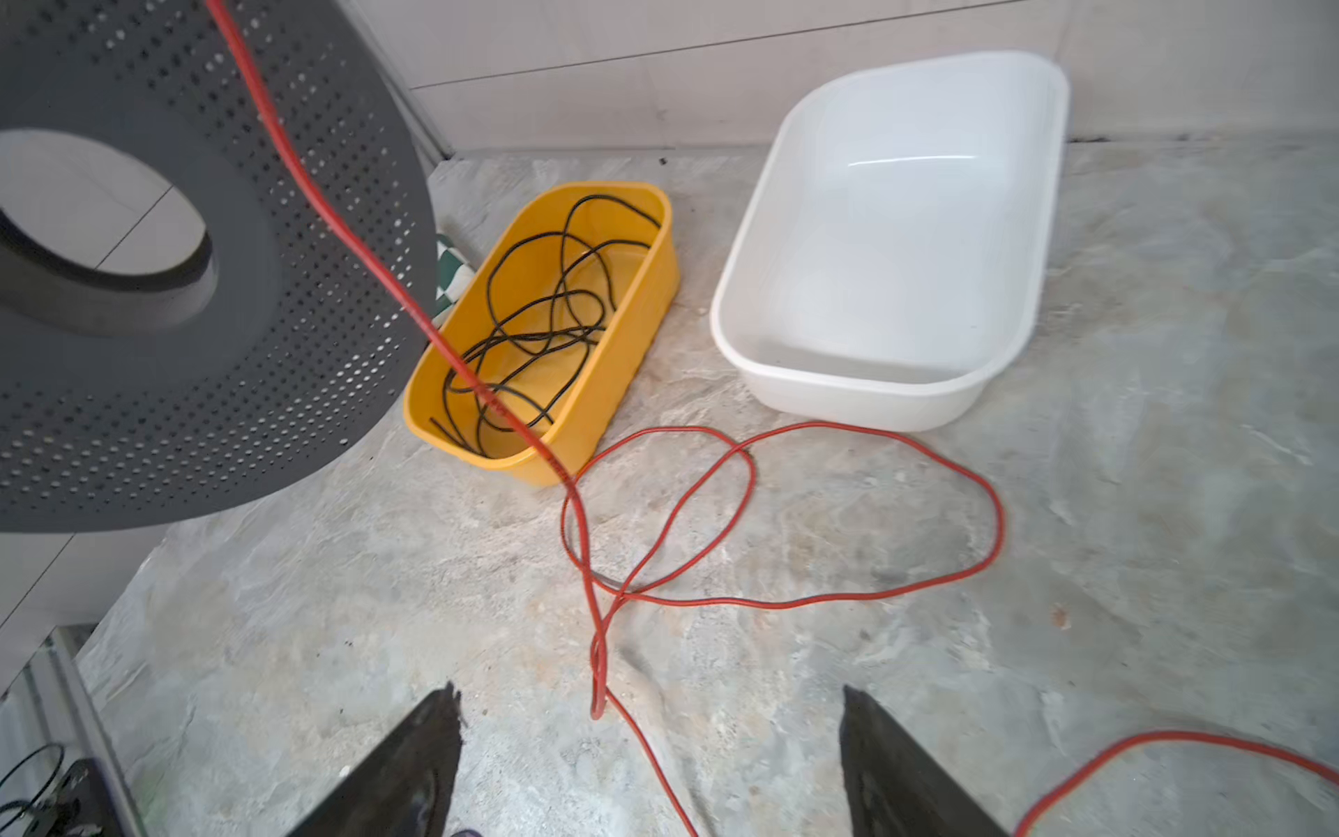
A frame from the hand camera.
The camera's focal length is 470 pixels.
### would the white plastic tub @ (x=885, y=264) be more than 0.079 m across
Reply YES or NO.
YES.

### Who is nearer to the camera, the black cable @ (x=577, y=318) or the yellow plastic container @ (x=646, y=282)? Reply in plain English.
Going with the yellow plastic container.

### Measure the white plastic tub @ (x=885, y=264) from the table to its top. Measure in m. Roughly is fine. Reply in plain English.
It's 0.07 m tall.

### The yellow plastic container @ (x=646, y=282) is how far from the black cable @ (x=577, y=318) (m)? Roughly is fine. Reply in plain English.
Roughly 0.10 m in a straight line.

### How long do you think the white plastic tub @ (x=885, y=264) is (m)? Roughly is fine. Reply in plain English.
close to 0.25 m

